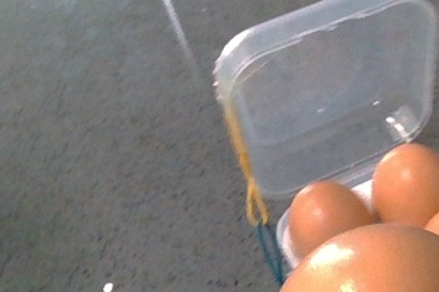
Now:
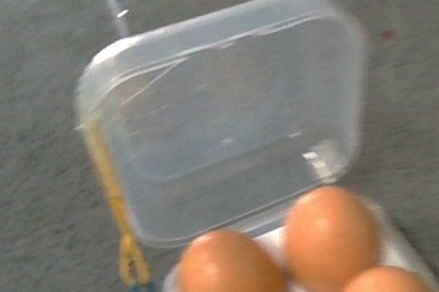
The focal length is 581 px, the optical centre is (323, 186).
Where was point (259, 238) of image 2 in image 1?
[352, 189]
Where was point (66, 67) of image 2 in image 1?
[162, 59]
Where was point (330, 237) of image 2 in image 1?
[413, 184]
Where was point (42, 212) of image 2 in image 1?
[160, 181]
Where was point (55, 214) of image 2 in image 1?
[171, 182]
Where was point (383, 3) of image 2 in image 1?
out of view
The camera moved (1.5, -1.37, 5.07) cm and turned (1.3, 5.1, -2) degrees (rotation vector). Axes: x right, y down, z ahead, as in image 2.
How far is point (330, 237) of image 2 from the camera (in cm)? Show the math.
Match in image 1: (413, 184)
Lens distortion: small
Without the rotation = (413, 184) rotated by (-1.3, -5.1, 2) degrees = (360, 199)
Parallax in y = 199 - 237 = -38 px
Pixels from centre = 199 - 186 = 13 px
Depth = (focal length × move down - pixels from centre × move ahead) / parallax = (581 × (-1.37) - 13 × 5.07) / (-38) = (-795.97 - 65.91) / (-38) = -861.88 / (-38) = 22.7 cm
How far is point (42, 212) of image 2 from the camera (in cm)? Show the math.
Match in image 1: (160, 181)
Lens distortion: small
Without the rotation = (160, 181) rotated by (-1.3, -5.1, 2) degrees = (103, 187)
Parallax in x = 103 - 42 = 61 px
Pixels from centre = 103 - 323 = -220 px
Depth = (focal length × move right - pixels from centre × move ahead) / parallax = (581 × 1.5 - (-220) × 5.07) / 61 = (871.5 - (-1115.4)) / 61 = 1986.9 / 61 = 32.6 cm
